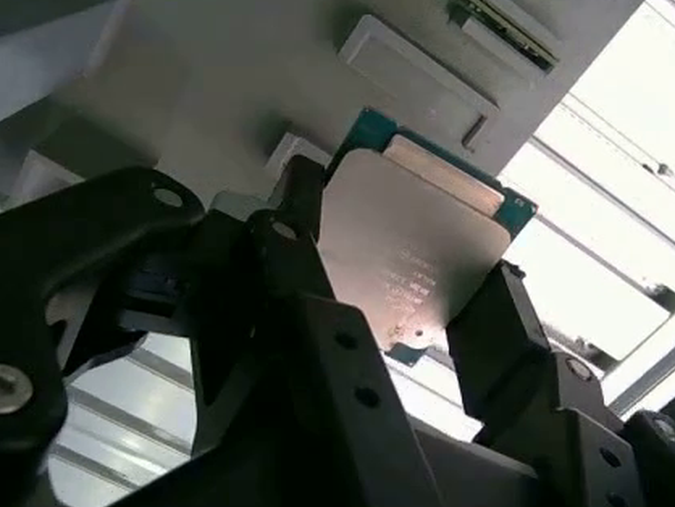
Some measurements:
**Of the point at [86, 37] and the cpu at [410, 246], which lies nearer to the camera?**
Pretty sure it's the cpu at [410, 246].

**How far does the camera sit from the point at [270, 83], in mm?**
227 mm or so.

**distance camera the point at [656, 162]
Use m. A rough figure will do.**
0.24 m.

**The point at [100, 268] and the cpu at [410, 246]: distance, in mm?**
About 71 mm, straight-line.

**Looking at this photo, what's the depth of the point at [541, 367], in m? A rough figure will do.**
The point at [541, 367] sits about 0.12 m away.

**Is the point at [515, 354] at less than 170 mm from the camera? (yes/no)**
yes

